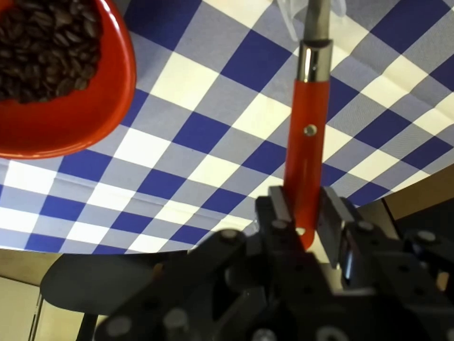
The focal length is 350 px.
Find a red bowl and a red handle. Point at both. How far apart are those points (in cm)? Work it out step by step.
Red bowl: at (5, 129), depth ≈ 24.5 cm
Red handle: at (310, 96), depth ≈ 14.3 cm
Gap across the image ≈ 19.3 cm
Depth gap = 24.5 - 14.3 = 10.2 cm
Straight-line distance = √(gap across the image² + depth gap²) = √(19.3² + 10.2²) = 21.8 cm
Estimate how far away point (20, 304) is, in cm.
224.5
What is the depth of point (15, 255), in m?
2.088
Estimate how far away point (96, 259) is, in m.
1.139
